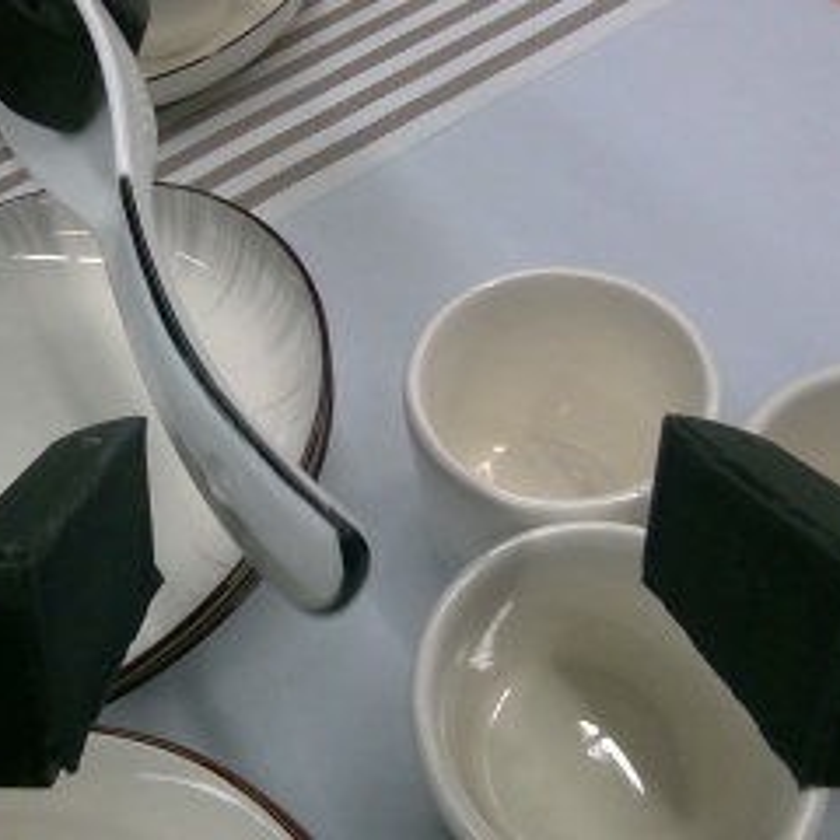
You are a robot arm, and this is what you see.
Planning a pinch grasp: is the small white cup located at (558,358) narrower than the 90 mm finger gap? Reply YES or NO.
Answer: YES
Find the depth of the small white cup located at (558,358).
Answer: 18.7 cm
